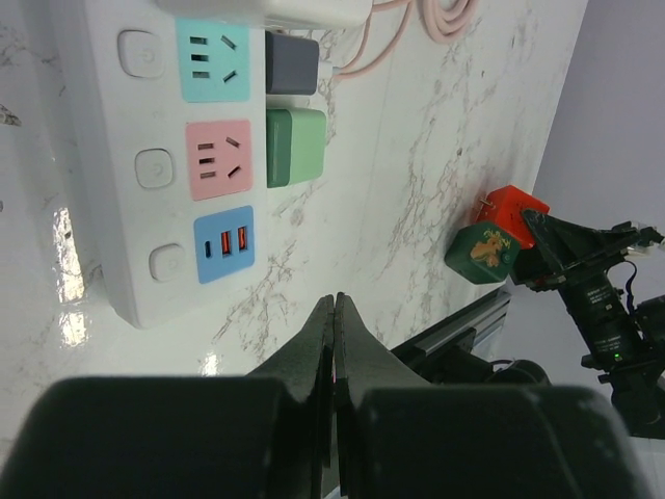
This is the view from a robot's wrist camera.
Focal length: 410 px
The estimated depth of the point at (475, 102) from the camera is 43.7 cm.
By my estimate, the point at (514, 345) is 86.1 cm from the camera.
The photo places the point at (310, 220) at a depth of 29.1 cm.
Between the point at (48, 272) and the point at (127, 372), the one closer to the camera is the point at (48, 272).
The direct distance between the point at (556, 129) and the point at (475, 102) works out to 40.2 cm.
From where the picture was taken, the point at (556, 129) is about 74.3 cm away.
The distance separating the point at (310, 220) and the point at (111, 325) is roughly 14.2 cm.
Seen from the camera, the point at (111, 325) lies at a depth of 20.1 cm.
